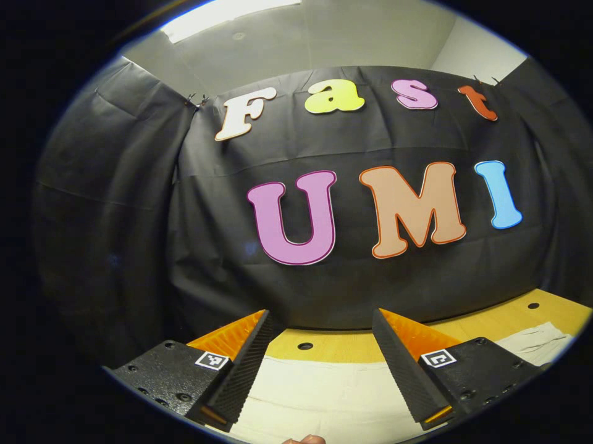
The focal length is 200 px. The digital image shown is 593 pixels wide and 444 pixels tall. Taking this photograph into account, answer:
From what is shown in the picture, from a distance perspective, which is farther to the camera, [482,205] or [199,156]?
[199,156]

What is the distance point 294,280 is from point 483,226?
2.220 ft

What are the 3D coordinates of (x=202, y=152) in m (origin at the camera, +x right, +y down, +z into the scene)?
(-0.403, -0.329, 0.723)

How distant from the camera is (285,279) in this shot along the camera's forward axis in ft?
2.051

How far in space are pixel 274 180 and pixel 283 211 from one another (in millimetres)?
123

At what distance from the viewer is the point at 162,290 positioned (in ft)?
2.182

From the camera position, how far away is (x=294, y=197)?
1.998ft

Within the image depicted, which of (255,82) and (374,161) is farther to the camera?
(255,82)

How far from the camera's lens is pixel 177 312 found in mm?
707

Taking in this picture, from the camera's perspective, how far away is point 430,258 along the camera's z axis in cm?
49.1

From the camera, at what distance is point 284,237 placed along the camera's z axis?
61.2cm

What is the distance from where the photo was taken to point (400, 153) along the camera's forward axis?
51.6cm

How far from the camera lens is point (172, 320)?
2.183 feet

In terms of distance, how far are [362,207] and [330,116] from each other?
0.384 meters

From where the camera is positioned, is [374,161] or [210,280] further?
[210,280]

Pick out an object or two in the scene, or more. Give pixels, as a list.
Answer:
- person (306, 443)

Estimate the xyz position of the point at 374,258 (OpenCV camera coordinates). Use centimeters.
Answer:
(22.8, 12.4, 54.3)

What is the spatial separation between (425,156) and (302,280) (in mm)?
603
